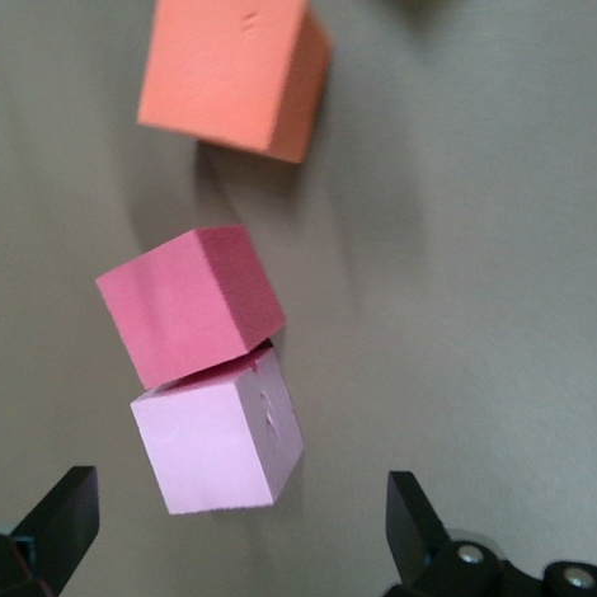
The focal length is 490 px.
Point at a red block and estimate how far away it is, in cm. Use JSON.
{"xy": [235, 76], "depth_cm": 19.7}
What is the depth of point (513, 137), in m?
0.22
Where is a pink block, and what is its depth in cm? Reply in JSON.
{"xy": [221, 435], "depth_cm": 23.0}
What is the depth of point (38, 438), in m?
0.34
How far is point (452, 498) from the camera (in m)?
0.26
